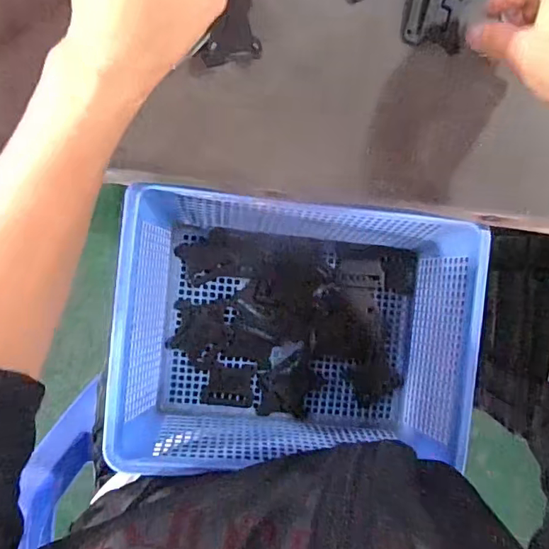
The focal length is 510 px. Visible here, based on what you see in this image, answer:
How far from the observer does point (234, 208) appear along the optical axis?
506mm

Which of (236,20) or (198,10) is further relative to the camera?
(236,20)

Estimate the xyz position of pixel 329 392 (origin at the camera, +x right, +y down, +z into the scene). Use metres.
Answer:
(0.057, 0.124, 0.520)

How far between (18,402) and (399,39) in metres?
0.358

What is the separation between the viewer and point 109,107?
26.6 cm

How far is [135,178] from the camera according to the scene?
373 millimetres

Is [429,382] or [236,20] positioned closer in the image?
[236,20]

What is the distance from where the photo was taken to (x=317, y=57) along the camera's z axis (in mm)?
382

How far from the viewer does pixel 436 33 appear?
38.5 centimetres

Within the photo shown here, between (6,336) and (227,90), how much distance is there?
0.734 feet

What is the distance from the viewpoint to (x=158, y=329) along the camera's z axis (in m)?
0.490

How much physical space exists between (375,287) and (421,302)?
1.92 inches

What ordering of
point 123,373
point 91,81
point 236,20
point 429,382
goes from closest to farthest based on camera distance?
point 91,81 → point 236,20 → point 123,373 → point 429,382

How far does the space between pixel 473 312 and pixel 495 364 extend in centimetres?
44.6

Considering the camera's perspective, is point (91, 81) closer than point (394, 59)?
Yes

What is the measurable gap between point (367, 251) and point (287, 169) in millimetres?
163

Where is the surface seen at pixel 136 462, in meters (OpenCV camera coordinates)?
(-0.112, 0.153, 0.406)

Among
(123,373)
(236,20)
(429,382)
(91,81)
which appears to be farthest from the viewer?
(429,382)

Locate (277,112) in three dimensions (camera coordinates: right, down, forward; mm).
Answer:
(3, -119, 386)

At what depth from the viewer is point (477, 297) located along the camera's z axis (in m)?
0.430

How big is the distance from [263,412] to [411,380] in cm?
15.6

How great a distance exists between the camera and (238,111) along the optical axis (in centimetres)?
38.4

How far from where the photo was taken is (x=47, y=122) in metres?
0.268
